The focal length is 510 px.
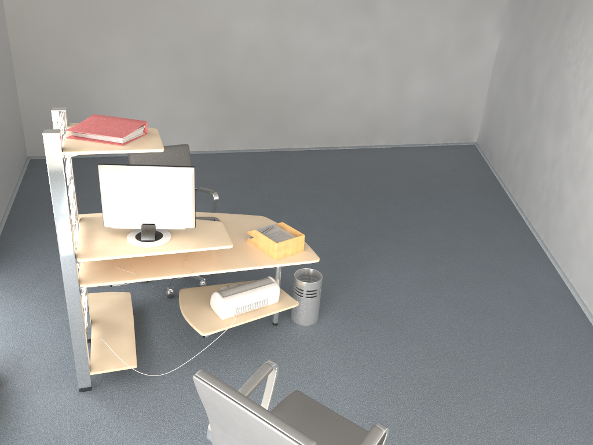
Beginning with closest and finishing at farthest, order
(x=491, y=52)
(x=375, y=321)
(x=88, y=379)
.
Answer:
1. (x=88, y=379)
2. (x=375, y=321)
3. (x=491, y=52)

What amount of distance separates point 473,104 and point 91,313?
715 centimetres

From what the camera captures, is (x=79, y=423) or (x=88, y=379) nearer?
(x=79, y=423)

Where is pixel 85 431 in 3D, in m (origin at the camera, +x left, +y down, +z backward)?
(1.14, 1.13, -2.78)

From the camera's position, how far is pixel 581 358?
12.0ft

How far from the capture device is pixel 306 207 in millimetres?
5821

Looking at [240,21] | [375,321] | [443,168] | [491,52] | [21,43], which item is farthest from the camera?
[491,52]

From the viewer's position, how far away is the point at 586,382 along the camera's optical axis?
3421 mm

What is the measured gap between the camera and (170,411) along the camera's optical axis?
2.95 metres

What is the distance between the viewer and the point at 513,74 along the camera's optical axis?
713cm

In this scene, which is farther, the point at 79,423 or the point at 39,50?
the point at 39,50

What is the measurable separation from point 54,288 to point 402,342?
8.83 ft

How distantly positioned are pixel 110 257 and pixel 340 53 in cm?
564

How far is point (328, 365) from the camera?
11.2ft

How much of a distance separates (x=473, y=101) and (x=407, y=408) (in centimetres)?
668

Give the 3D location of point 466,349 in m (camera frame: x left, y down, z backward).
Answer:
(-1.21, 0.91, -3.66)

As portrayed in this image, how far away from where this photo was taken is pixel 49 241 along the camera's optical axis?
15.4 ft

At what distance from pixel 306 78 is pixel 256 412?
642 centimetres

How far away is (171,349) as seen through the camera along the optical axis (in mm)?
3447

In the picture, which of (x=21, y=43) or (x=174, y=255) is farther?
(x=21, y=43)

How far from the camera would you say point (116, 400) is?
118 inches

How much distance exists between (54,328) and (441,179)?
5.24 metres

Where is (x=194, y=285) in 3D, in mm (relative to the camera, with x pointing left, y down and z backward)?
(833, 512, -4184)
